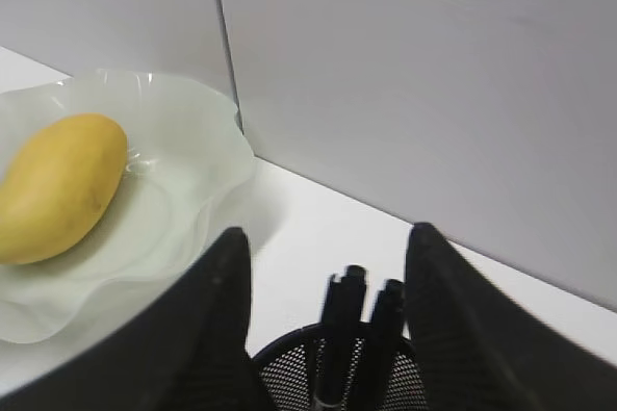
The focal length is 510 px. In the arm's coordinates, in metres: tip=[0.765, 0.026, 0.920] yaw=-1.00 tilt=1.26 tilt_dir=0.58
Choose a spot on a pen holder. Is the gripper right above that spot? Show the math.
Pen holder: at (287, 363)
Where the gripper would land: (334, 351)
Error right in the image ≈ -0.016 m
Error up in the image ≈ 0.008 m (as if seen from straight overhead; perspective puts the point's pixel below the landing spot)
Image right, in the arm's axes = (cos(yaw), sin(yaw)) = (cos(-1.00), sin(-1.00)) = (0.540, -0.841)
Image up, in the arm's axes = (-sin(yaw), cos(yaw)) = (0.841, 0.540)
Move = error right * image right + error up * image up = -0.016 * (0.540, -0.841) + 0.008 * (0.841, 0.540) = (-0.002, 0.018) m
Target = tip + move = (0.765, 0.026) + (-0.002, 0.018) = (0.763, 0.044) m
Distance to move = sqrt((-0.002)^2 + 0.018^2) = 0.018 m
Lined up (within 0.02 m)? 0.018 < 0.02, so yes
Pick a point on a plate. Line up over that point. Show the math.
Plate: at (190, 155)
Where the gripper would land: (334, 351)
Error right in the image ≈ -0.099 m
Error up in the image ≈ 0.199 m
Image right, in the arm's axes = (cos(yaw), sin(yaw)) = (cos(-1.00), sin(-1.00)) = (0.540, -0.841)
Image up, in the arm's axes = (-sin(yaw), cos(yaw)) = (0.841, 0.540)
Move = error right * image right + error up * image up = -0.099 * (0.540, -0.841) + 0.199 * (0.841, 0.540) = (0.114, 0.191) m
Target = tip + move = (0.765, 0.026) + (0.114, 0.191) = (0.879, 0.217) m
Distance to move = sqrt(0.114^2 + 0.191^2) = 0.222 m
Lined up before the move (within 0.02 m)? 0.222 >= 0.02, so no
